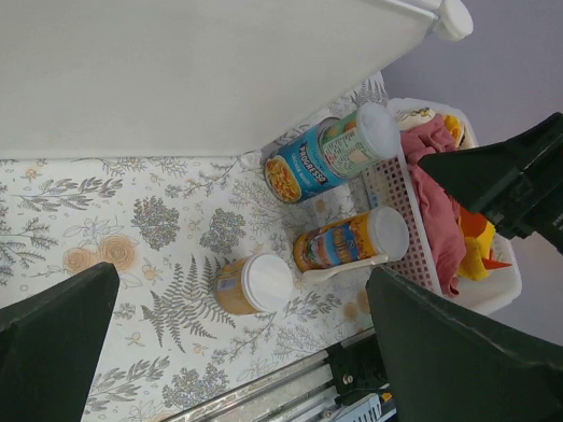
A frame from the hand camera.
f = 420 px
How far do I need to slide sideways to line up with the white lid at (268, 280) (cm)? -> Right: 3 centimeters
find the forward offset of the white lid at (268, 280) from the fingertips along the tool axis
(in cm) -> 16 centimeters
